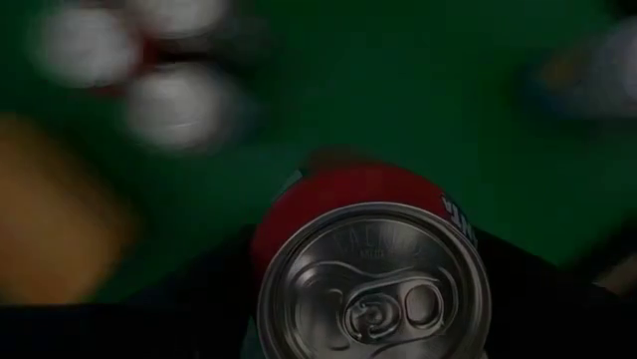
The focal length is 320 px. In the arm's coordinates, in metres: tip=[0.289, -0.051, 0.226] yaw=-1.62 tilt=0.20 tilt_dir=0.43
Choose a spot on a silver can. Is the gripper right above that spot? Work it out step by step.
Silver can: at (374, 293)
Spot straight below the gripper: (349, 236)
Error right in the picture ≈ 0.006 m
Error up in the picture ≈ -0.001 m
Picture right, in the arm's axes = (cos(yaw), sin(yaw)) = (cos(-1.62), sin(-1.62)) = (-0.049, -0.999)
Picture up, in the arm's axes = (-sin(yaw), cos(yaw)) = (0.999, -0.049)
Move = error right * picture right + error up * picture up = 0.006 * (-0.049, -0.999) + (-0.001) * (0.999, -0.049) = (-0.001, -0.006) m
Target = tip + move = (0.289, -0.051) + (-0.001, -0.006) = (0.288, -0.057) m
Length of the move = sqrt((-0.001)^2 + (-0.006)^2) = 0.006 m
Lined up (within 0.02 m)? 0.006 < 0.02, so yes
